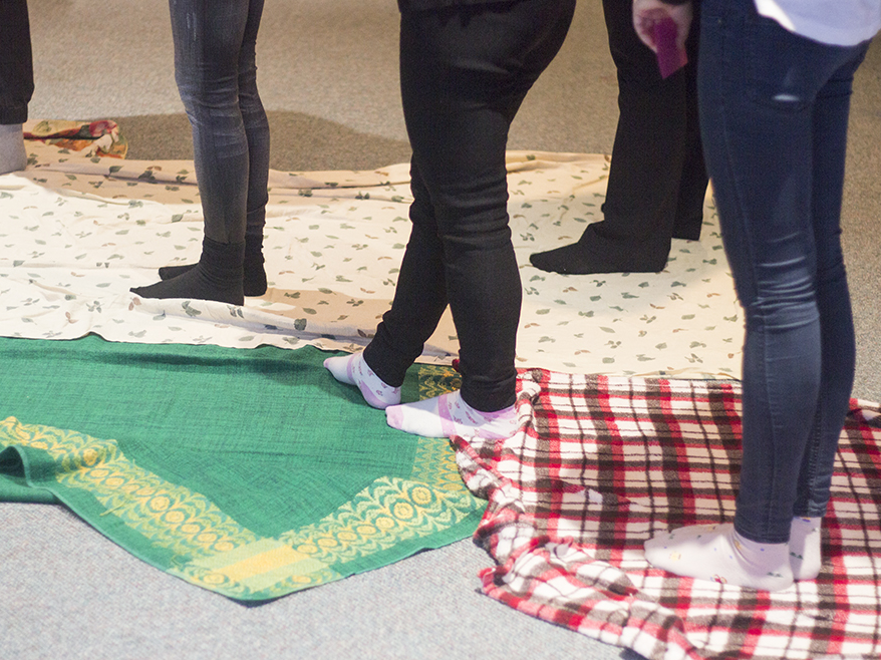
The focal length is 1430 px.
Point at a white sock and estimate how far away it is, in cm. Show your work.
Location: (721, 557)
Edges: (644, 544), (791, 570)
Apparent size = √((791 - 644)² + (570 - 544)²) = 149 px
Actual size ≈ 19.7 cm
Distance from the camera = focal length × actual size / apparent size = 1430 × 19.7 / 149 = 189.1 cm
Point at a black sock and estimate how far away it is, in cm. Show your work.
Location: (604, 256)
Edges: (529, 259), (670, 250)
Apparent size = √((670 - 529)² + (259 - 250)²) = 141 px
Actual size ≈ 28.0 cm
Distance from the camera = focal length × actual size / apparent size = 1430 × 28.0 / 141 = 284.0 cm
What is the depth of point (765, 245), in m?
1.701
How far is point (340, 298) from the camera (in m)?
2.675
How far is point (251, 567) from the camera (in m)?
1.932
